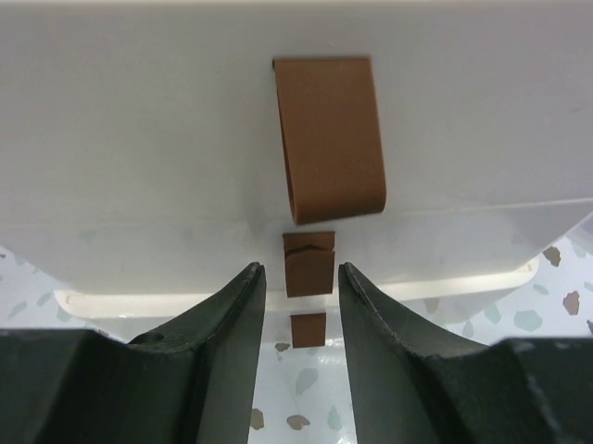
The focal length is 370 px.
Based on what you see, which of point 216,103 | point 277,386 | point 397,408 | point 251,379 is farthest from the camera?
point 277,386

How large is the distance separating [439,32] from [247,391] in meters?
0.11

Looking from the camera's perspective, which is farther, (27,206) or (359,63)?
(27,206)

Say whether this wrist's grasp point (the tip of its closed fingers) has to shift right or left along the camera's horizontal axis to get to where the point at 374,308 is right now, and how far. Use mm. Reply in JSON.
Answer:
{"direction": "right", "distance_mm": 20}

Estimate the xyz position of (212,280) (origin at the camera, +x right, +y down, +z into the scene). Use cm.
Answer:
(-4.5, 2.6, 18.1)

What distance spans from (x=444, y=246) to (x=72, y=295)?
0.615 feet

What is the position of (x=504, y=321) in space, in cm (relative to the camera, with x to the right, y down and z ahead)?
(14.8, 6.9, 26.7)

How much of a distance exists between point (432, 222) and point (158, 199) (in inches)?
3.98

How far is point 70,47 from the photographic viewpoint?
0.07 metres

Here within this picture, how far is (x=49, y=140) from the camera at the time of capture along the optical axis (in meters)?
0.09

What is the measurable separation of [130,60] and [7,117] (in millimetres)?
39

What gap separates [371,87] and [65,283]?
7.05 inches

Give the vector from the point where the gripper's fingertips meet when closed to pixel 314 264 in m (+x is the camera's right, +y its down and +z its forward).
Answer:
(0.006, -0.003, 0.002)

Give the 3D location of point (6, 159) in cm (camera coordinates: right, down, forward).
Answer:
(-8.3, -1.9, 10.0)

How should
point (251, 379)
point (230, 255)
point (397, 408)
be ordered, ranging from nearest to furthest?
point (397, 408)
point (251, 379)
point (230, 255)

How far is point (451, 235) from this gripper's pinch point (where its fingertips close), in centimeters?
6.6

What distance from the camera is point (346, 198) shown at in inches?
3.02

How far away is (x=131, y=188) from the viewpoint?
0.370 ft

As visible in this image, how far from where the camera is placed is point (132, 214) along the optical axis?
126mm

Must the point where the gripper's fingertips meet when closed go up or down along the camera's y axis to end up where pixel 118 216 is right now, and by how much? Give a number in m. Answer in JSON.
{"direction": "up", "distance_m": 0.022}

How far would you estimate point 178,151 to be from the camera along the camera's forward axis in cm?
9.9

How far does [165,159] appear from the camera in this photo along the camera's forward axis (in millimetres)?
102

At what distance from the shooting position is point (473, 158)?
0.363 feet

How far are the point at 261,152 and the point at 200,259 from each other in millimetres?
75

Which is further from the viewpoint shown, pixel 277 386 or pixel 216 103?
pixel 277 386

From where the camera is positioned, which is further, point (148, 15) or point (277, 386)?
point (277, 386)

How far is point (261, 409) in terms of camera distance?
235 millimetres
